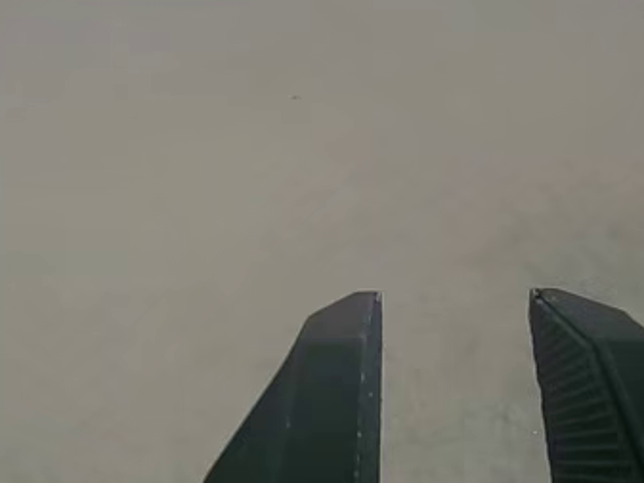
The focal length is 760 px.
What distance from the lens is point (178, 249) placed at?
10.33 inches

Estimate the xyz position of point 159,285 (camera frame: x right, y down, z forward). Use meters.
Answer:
(-0.052, 0.014, 0.246)

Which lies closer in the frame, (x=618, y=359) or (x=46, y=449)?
(x=618, y=359)

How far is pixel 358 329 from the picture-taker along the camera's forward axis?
83 mm

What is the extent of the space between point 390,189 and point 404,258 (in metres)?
0.045

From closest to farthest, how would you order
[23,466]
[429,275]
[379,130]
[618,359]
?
[618,359] < [23,466] < [429,275] < [379,130]

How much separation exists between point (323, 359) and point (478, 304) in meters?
0.171

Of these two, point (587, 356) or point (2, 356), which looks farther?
point (2, 356)

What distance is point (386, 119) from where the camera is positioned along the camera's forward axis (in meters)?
0.349

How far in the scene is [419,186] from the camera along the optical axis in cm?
29.9

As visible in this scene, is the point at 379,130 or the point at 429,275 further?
the point at 379,130

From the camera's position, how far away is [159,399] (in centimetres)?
20.6

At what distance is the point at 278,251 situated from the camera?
263mm

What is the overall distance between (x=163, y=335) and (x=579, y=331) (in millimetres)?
167

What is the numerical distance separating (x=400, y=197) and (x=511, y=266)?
5.7 cm

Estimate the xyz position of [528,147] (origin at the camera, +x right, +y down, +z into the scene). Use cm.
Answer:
(9.1, -4.1, 32.5)

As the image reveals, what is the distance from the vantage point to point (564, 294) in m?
0.093

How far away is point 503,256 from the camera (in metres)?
0.260

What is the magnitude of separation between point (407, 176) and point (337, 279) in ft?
0.246

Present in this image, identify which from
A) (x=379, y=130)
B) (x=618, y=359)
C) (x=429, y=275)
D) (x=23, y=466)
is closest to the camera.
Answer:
(x=618, y=359)

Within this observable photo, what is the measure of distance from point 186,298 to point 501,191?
13.2cm

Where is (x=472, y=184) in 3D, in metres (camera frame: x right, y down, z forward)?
(0.061, -0.023, 0.300)

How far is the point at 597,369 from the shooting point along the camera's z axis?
72mm
